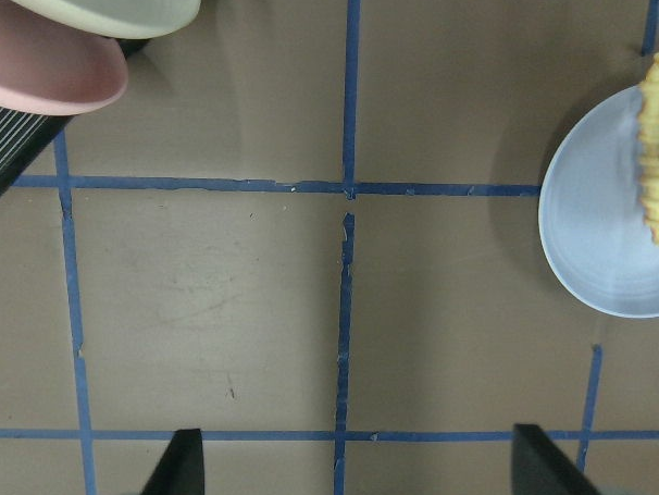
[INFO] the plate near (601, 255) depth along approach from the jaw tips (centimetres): 29
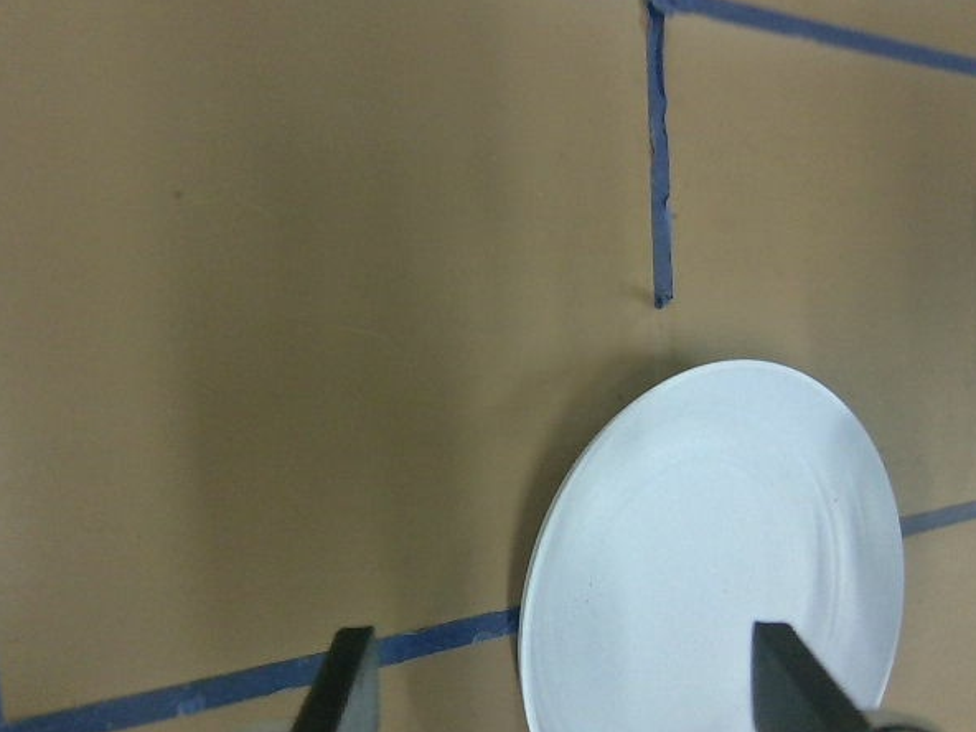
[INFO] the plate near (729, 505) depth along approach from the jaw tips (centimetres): 17
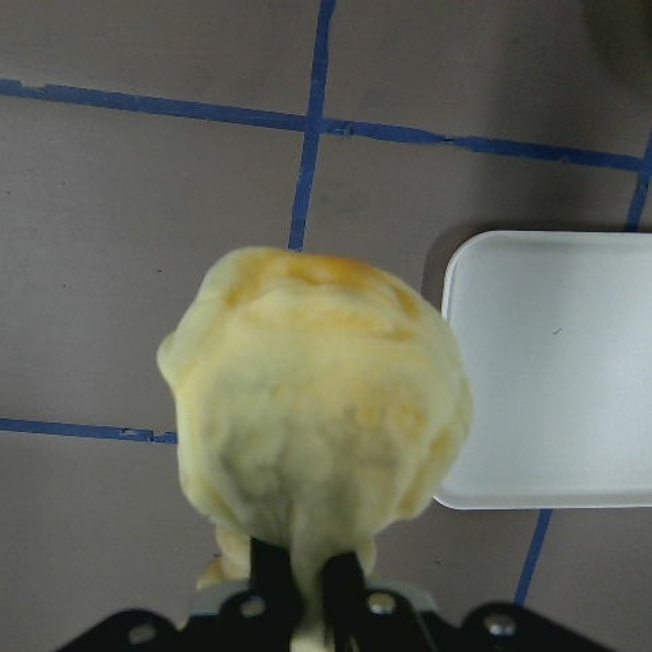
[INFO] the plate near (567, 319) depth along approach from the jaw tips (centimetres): 31
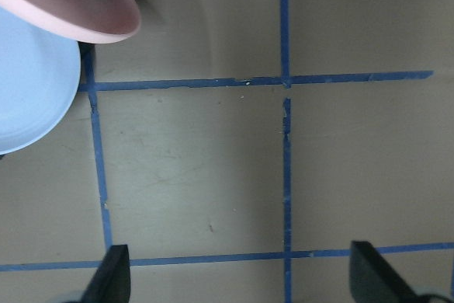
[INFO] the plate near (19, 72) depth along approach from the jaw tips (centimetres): 26
